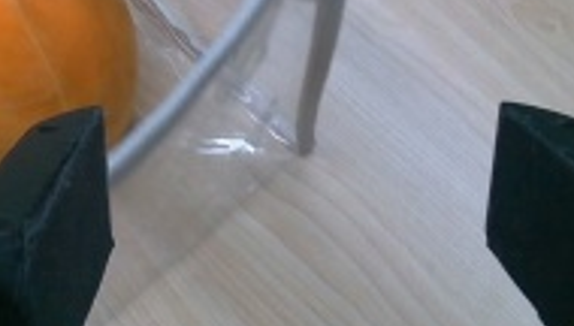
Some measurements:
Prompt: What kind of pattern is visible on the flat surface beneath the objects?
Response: Wood grain

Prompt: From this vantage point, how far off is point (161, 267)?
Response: 0.334 m

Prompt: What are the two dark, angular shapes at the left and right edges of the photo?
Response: Gripper fingers

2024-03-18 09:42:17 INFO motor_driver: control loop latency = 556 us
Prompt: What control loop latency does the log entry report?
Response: The log entry reports a control loop latency of 556 us.

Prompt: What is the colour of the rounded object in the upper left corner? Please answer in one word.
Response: Orange

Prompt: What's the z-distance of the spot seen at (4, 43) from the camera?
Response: 0.239 m

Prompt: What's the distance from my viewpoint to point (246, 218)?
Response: 0.344 m

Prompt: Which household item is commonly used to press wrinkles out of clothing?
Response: An iron

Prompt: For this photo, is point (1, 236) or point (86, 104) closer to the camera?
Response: point (1, 236)

